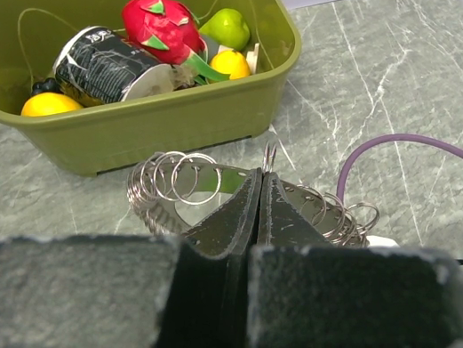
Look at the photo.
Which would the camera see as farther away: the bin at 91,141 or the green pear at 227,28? The green pear is the farther one.
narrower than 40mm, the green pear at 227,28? nope
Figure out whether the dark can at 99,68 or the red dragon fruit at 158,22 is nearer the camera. The dark can, by the look of it.
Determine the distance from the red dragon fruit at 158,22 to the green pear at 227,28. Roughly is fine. Somewhere around 6in.
